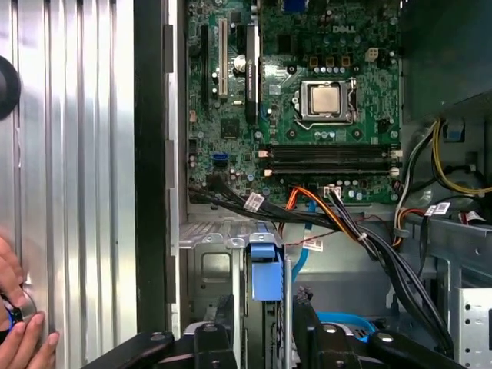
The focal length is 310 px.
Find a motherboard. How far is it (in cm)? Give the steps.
Position in the image: (294, 104)
Opposite edges: (188, 101), (399, 101)
Size in the image = 399 - 188 = 211 px
Physical size ≈ 24.2 cm
Depth = focal length · physical size / size in the image = 310 · 24.2 / 211 = 35.6 cm
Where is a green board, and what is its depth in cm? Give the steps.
Position in the image: (296, 38)
Opposite edges: (189, 100), (398, 102)
Size in the image = √((398 - 189)² + (102 - 100)²) = 209 px
Physical size ≈ 24.1 cm
Depth = focal length · physical size / size in the image = 310 · 24.1 / 209 = 35.7 cm
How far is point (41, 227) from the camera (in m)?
0.37
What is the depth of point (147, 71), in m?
0.19
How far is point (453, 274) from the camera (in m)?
0.26
